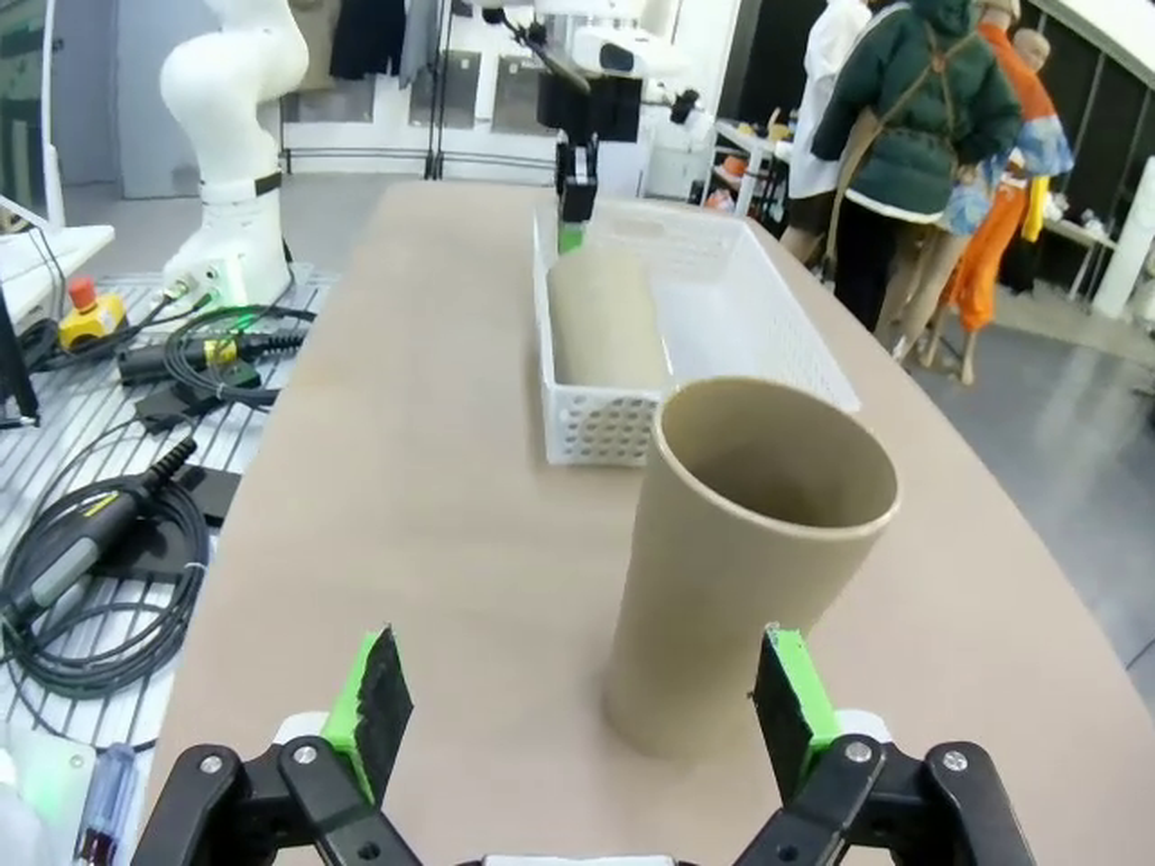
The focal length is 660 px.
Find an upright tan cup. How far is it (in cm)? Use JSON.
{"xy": [749, 560], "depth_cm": 18.3}
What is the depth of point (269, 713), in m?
0.262
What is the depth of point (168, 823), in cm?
7.0
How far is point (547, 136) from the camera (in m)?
3.671
